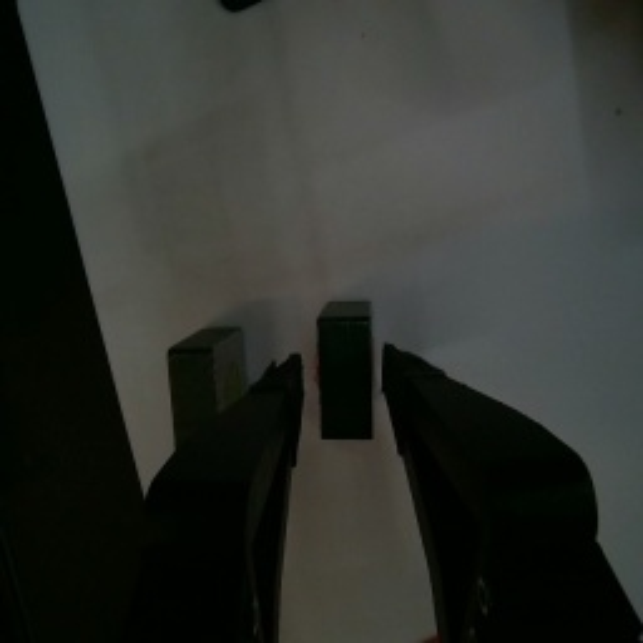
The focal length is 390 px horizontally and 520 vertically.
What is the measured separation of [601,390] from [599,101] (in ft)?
0.30

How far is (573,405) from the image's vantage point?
6.94 inches

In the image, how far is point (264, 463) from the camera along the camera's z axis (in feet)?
0.28

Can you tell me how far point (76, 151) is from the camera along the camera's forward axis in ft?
0.62

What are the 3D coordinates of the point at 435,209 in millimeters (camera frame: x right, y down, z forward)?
(49, -37, 174)

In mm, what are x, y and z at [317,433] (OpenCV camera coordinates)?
(-3, 41, 192)

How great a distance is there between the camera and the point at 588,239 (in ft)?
0.55

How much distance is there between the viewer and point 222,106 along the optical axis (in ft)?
0.59

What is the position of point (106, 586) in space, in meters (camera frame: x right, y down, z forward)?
(-0.123, 0.112, 0.219)

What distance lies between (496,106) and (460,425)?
0.406ft

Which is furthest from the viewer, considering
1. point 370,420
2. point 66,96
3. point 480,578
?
point 66,96

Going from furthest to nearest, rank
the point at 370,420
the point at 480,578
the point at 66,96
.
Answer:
the point at 66,96 → the point at 370,420 → the point at 480,578

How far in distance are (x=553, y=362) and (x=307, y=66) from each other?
0.15 meters

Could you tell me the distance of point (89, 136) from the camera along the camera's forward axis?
7.41 inches

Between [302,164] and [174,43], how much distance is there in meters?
0.07

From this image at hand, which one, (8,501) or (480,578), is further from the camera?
(8,501)

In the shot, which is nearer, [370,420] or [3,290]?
[370,420]

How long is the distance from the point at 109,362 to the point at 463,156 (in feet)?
0.61

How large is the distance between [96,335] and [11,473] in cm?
8.5

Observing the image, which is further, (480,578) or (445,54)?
(445,54)

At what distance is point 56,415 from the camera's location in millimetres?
210

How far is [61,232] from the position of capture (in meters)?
0.20

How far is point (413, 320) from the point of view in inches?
7.10
